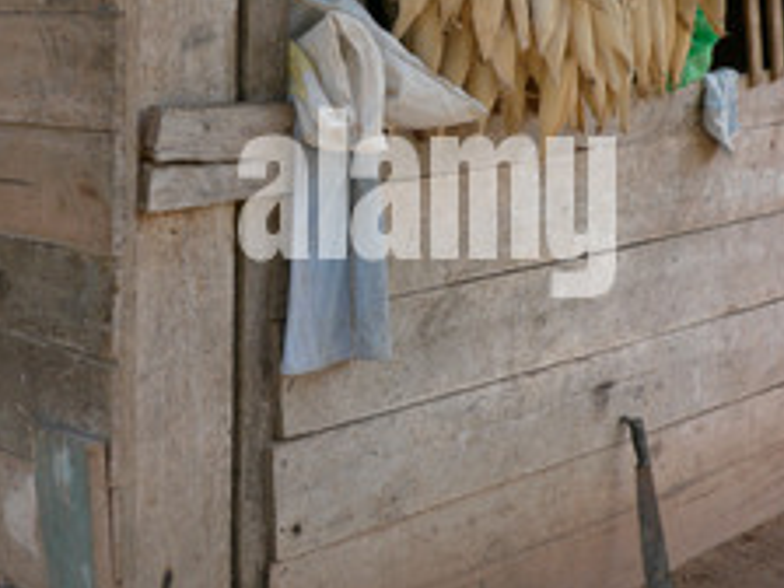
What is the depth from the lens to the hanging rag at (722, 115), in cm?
428.5
